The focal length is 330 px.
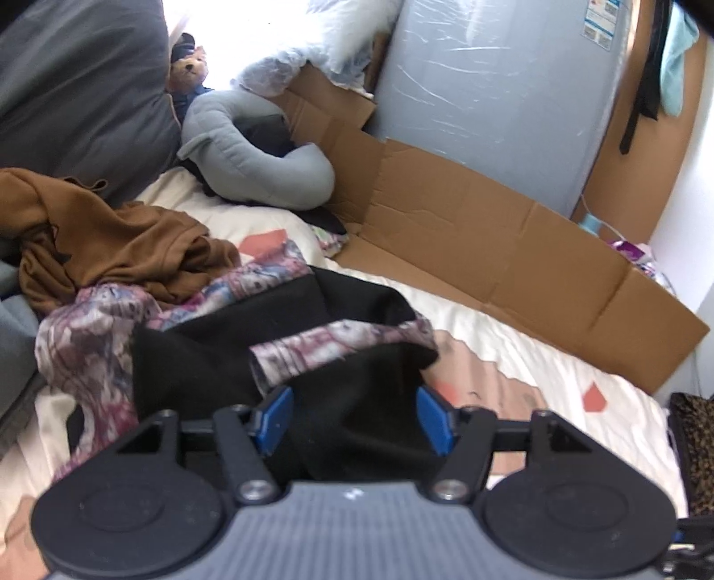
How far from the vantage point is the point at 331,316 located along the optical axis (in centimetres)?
29.3

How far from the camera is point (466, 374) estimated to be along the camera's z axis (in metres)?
0.385

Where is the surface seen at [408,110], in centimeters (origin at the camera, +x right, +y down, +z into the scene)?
(10.5, -39.2, 53.4)

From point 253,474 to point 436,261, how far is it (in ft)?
1.975

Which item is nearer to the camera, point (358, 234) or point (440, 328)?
point (440, 328)

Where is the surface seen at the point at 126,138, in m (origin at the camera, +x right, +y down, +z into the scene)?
(-0.323, -0.251, 0.331)

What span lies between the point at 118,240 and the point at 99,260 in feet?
0.106

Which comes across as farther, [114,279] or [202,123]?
[202,123]

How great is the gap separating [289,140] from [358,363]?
49.4 centimetres

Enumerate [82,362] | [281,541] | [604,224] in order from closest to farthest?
[281,541] → [82,362] → [604,224]

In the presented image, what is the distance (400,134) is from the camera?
1.845 ft

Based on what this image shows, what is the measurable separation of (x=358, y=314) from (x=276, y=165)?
28.4cm

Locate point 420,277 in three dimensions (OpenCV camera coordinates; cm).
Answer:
(12.7, -7.1, 61.1)

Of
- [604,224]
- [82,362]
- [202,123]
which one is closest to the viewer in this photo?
[82,362]

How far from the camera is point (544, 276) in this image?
1.695 ft

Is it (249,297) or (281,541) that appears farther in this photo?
(249,297)

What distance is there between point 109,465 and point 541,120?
666 mm

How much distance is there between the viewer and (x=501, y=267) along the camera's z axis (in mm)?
556

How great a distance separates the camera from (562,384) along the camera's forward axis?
428mm

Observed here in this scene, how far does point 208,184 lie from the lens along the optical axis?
45.7 cm

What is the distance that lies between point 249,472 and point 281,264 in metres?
0.254

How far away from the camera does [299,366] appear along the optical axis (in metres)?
0.212

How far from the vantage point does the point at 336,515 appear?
5.1cm
